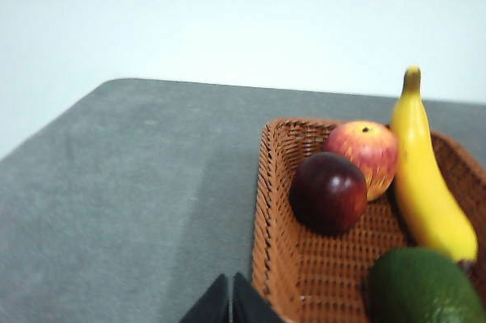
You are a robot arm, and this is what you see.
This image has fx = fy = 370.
Does the end effector need a leftward or rightward shift to align with the dark red-purple fruit at (329, 193)? Format: JSON
Answer: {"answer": "right"}
Lateral offset, tool tip to the banana at (426, 186), in inches? Format: JSON Count right as positive.
Answer: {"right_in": 6.5}
How far must you still advance to be level with the dark red-purple fruit at (329, 193), in inches? Format: JSON
Answer: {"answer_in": 6.6}
How far does the brown wicker basket at (278, 244) lie from the point of view of this shot, in inches? Format: JSON
Answer: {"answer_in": 9.3}
Lateral shift needed to align the end effector with the dark olive-green avocado at (425, 298), in inches? Format: JSON Positive means right.
Answer: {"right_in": 4.2}
Distance of the red-orange apple at (364, 152) from the lens, in inches? Format: JSON
Answer: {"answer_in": 12.8}
